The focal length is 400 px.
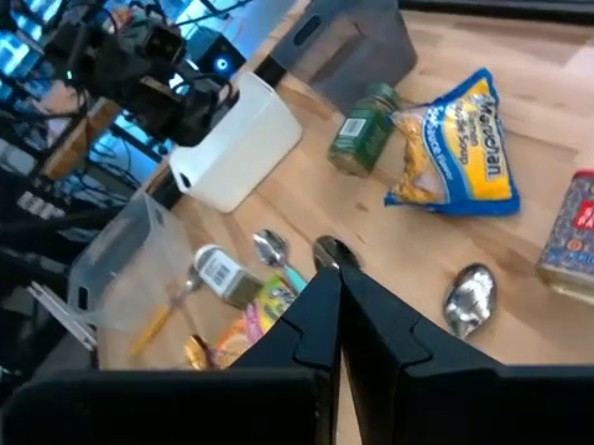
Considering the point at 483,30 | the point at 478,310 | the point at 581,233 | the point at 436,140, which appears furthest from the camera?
the point at 483,30

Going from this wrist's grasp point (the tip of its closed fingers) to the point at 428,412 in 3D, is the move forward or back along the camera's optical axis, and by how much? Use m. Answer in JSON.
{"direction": "back", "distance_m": 0.059}

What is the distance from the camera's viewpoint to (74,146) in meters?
1.564

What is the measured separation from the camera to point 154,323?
23.35 inches

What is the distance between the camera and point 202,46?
227.9cm

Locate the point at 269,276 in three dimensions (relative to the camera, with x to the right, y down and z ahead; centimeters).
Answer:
(-3.4, 6.6, 49.6)

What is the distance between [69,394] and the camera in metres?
0.035

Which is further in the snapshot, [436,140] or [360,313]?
[436,140]

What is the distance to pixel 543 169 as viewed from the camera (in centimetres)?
34.2

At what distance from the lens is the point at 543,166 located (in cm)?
34.4

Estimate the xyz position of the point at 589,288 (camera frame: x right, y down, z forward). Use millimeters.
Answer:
(192, 43, 257)

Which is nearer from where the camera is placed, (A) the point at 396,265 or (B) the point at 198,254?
(A) the point at 396,265

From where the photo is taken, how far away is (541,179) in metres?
0.340

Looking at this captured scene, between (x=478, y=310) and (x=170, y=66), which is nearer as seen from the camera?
(x=478, y=310)

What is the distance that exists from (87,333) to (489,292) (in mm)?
648

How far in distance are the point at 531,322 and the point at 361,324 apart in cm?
27.3

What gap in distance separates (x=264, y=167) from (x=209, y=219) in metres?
0.128

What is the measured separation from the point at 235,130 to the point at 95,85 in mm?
239

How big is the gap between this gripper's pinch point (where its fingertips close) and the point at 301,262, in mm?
366

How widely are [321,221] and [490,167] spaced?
8.02 inches

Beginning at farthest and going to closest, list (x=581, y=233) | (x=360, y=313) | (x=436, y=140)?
(x=436, y=140)
(x=581, y=233)
(x=360, y=313)

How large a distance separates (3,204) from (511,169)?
6.297 feet

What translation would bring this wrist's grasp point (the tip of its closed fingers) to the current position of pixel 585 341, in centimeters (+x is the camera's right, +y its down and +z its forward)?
(18.3, 6.3, 15.8)

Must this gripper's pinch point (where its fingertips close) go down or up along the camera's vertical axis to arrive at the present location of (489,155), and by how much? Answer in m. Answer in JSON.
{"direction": "up", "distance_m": 0.077}

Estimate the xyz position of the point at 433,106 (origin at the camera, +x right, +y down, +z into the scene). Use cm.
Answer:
(13.4, -11.4, 39.1)

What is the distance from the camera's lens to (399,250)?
15.63 inches

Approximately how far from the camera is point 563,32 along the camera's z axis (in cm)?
39.7
